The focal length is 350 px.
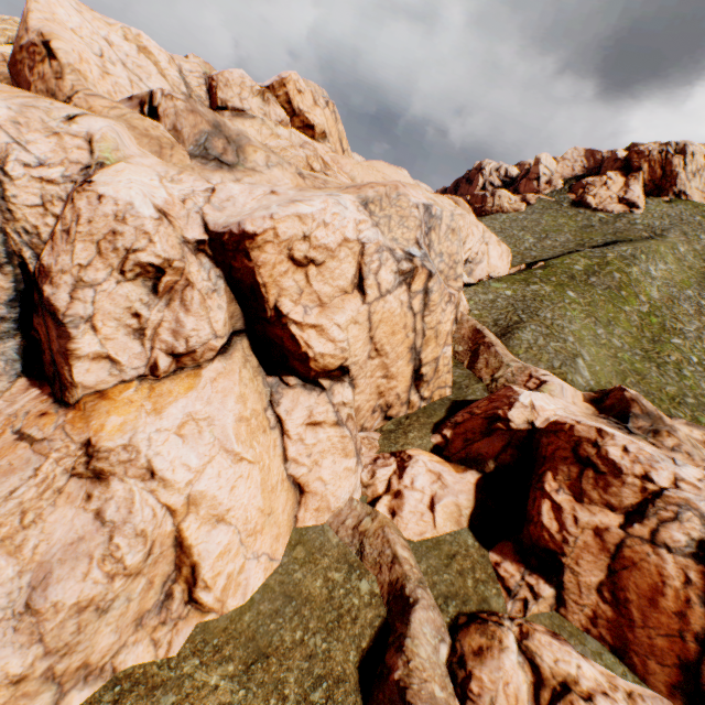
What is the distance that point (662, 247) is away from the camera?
52.1m

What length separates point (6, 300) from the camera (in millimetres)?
18156

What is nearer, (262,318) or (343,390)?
(262,318)

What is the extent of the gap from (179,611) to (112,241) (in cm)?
1554

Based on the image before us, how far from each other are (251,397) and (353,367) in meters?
5.80

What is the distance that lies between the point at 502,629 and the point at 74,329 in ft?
71.2

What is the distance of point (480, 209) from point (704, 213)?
129 feet

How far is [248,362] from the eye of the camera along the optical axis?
62.5ft

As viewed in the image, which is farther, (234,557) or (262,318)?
(262,318)

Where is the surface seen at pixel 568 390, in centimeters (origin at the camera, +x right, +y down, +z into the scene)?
(1696, 298, 2762)

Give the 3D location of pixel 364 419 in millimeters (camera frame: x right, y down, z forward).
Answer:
(774, 4461, 23594)

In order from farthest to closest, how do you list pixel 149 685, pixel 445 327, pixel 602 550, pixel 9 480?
pixel 445 327
pixel 602 550
pixel 9 480
pixel 149 685

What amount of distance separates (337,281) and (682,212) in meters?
81.3

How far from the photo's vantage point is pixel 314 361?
738 inches

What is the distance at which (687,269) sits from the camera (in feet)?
165

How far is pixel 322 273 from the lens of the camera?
60.7 feet

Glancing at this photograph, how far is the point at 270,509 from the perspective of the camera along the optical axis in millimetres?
16609

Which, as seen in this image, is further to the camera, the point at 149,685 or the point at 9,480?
the point at 9,480

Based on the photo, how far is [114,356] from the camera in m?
16.1

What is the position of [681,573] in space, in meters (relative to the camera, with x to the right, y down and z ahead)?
(12.91, 8.67, 13.84)

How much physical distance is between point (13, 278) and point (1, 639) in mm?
16076

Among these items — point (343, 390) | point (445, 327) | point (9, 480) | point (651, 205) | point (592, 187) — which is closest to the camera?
point (9, 480)

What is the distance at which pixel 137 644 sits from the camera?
12.6 metres
